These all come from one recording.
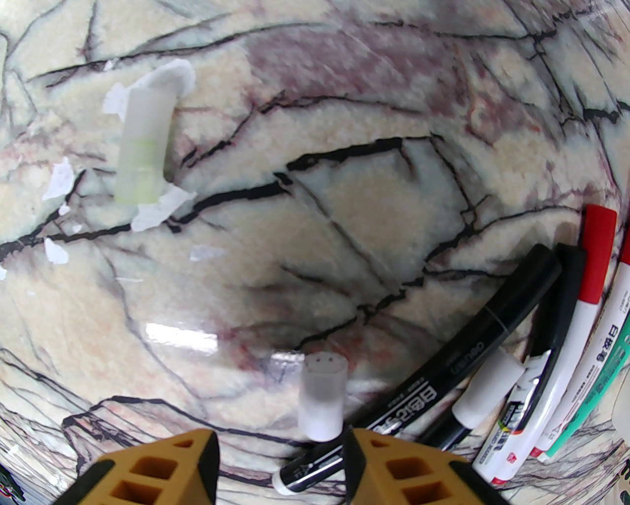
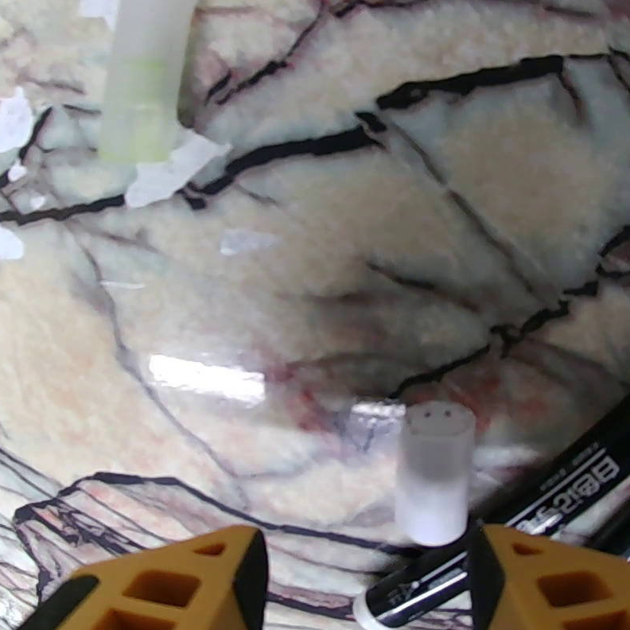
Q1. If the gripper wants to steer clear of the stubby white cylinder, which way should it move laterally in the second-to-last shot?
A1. Right

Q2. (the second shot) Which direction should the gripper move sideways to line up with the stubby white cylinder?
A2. Left

